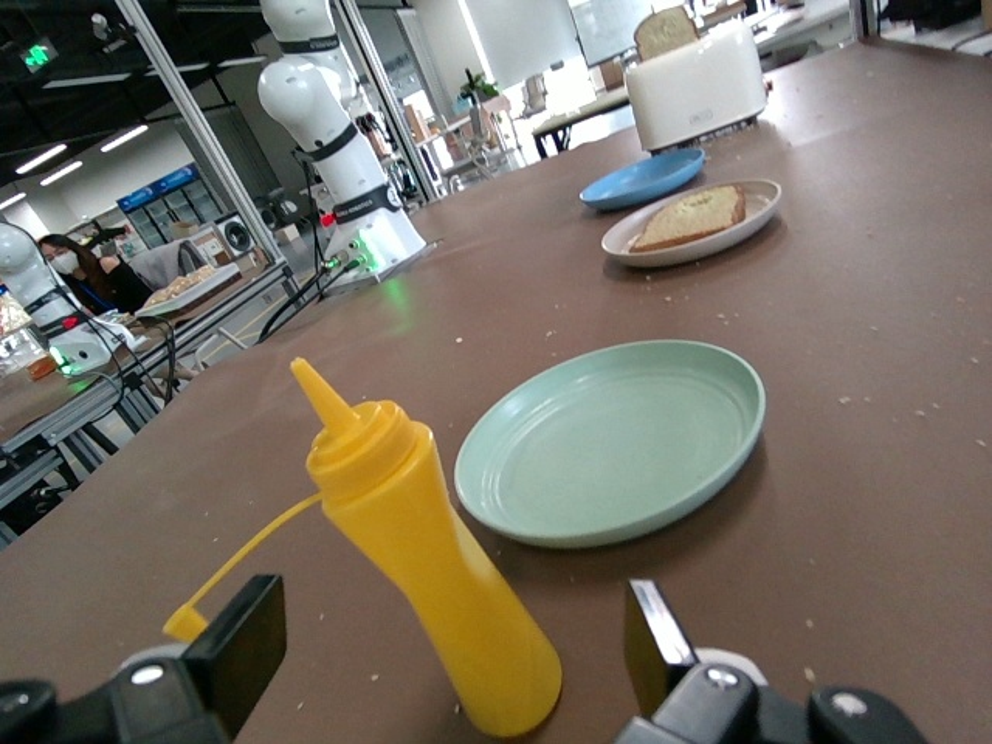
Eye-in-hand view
1. Compute the lateral displacement of the bottle at (374, 464) from the center of the fingertips. Measure in mm.
left: 28 millimeters
2. How big is the gap between the gripper tips and the mint-green plate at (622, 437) in mm?
247 millimeters
3. How much farther forward along the gripper's axis is the bottle at (374, 464) than the fingertips in mm?
24 millimeters
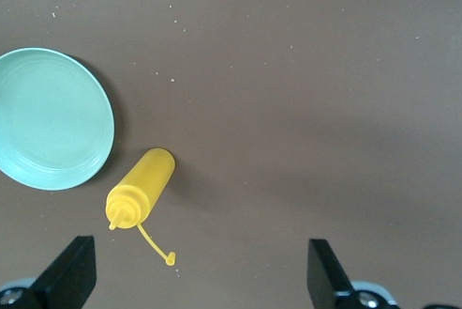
4. Compute the lateral displacement of the bottle from the center of the fingertips. Measure in mm.
left: 88 millimeters
5. How big is the gap between the gripper tips and the mint-green plate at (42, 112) in mm?
428 millimeters
6. How much farther forward along the gripper's axis is the bottle than the fingertips in mm?
207 millimeters
